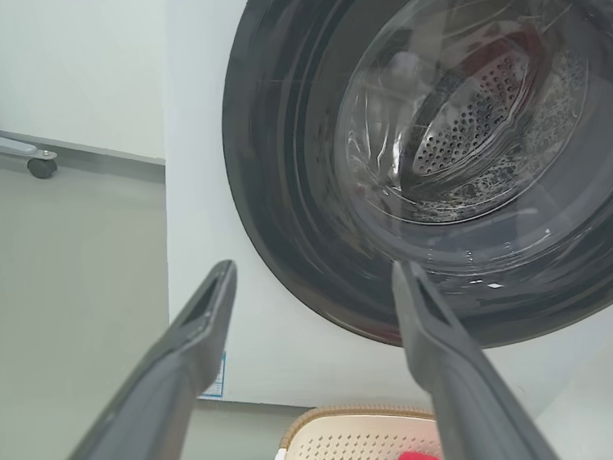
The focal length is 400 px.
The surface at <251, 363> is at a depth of 49 centimetres.
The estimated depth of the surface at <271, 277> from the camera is 42 centimetres.
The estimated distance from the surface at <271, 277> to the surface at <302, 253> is 6 centimetres.
